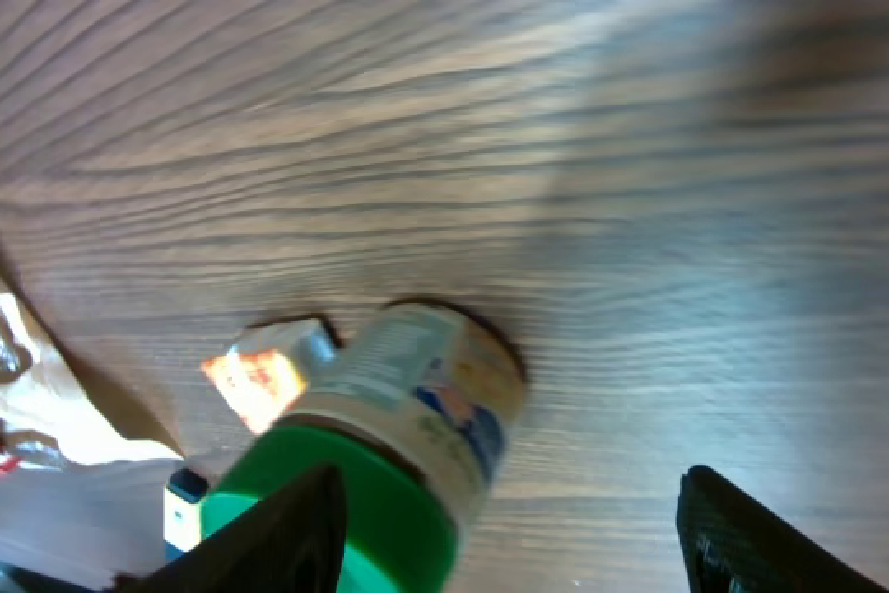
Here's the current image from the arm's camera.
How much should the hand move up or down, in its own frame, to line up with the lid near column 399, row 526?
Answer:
Down 1.2 in.
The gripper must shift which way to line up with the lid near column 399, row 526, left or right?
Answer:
Left.
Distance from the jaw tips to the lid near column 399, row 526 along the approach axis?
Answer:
Approx. 0.8 in.
